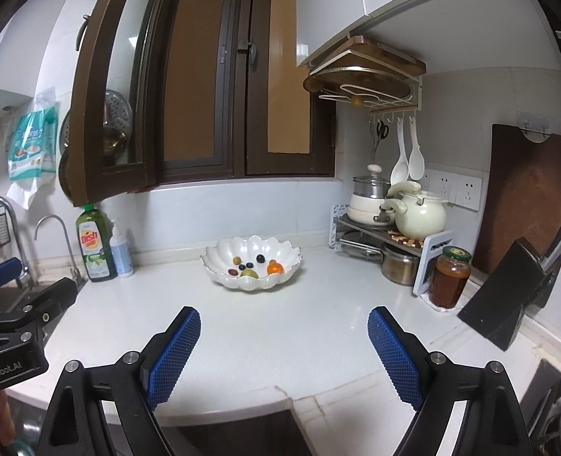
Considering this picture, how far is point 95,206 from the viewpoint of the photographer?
0.602 meters

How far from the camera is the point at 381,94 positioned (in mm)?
531

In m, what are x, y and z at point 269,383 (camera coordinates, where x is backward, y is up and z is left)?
(-0.314, -0.245, 0.019)

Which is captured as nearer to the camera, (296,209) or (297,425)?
(297,425)

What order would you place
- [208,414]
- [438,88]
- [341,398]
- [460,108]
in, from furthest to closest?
1. [438,88]
2. [460,108]
3. [341,398]
4. [208,414]

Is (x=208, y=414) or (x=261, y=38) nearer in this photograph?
(x=208, y=414)

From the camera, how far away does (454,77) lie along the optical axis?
0.449 metres

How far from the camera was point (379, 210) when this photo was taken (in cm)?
67.8

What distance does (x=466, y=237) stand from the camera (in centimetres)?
52.3

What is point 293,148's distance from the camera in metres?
0.868

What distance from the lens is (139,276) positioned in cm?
63.4

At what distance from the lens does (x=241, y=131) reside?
2.534 feet

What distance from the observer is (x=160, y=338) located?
0.083 metres

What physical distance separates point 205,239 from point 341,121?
2.189ft

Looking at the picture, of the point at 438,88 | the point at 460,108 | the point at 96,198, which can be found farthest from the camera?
the point at 438,88

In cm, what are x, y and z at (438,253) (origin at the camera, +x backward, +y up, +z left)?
(-51.1, -6.1, -41.1)

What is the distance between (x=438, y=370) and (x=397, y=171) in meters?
0.707

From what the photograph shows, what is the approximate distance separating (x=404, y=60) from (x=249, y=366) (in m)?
0.756

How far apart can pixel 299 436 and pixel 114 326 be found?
0.443 metres

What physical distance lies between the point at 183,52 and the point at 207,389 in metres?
1.059

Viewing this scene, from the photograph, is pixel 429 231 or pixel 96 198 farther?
pixel 429 231

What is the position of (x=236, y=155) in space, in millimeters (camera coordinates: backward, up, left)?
(-794, 255, 153)

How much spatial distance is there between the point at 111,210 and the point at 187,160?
0.337 m
